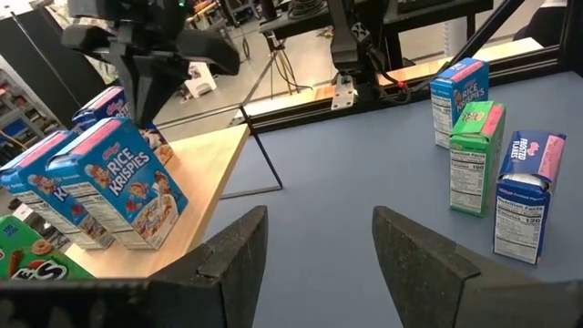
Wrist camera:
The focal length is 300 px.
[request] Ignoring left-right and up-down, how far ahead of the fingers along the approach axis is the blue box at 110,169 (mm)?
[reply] 152 mm in the pointing direction.
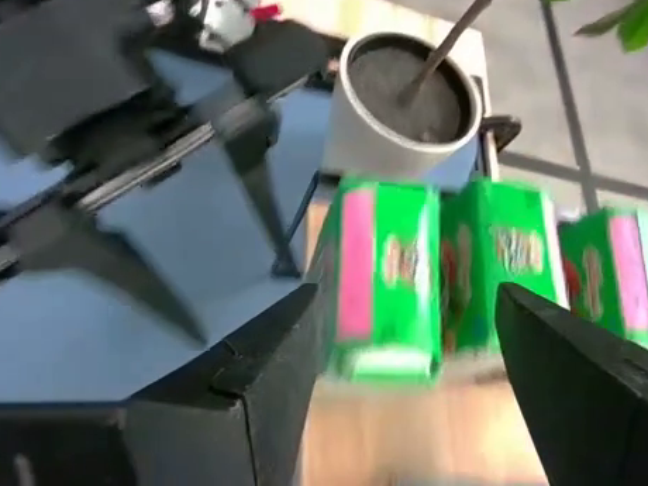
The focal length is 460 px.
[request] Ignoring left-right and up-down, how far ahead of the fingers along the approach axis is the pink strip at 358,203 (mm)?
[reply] 54 mm in the pointing direction.
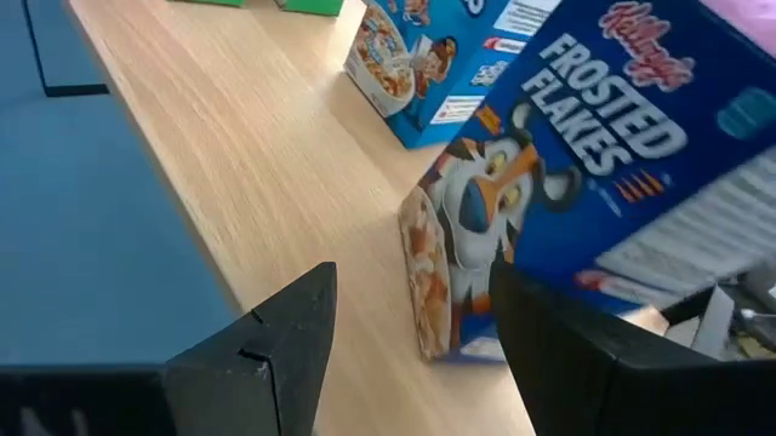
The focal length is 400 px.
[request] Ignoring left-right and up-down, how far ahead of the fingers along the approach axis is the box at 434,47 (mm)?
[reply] 104 mm in the pointing direction.
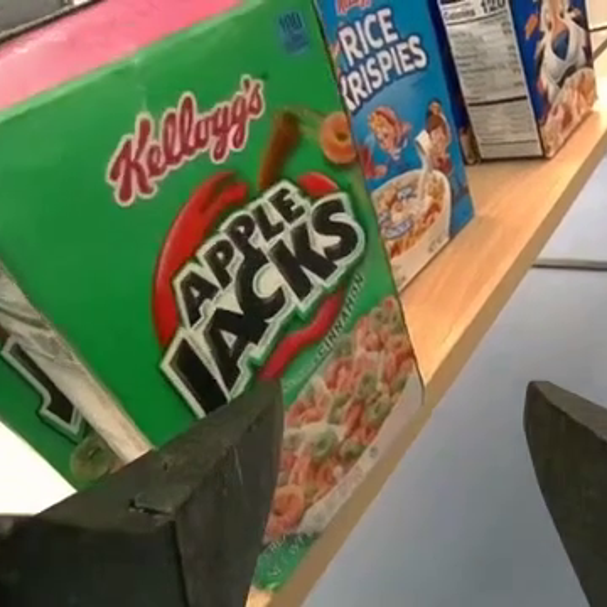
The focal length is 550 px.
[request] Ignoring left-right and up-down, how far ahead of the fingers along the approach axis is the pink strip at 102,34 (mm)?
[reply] 9 mm in the pointing direction.
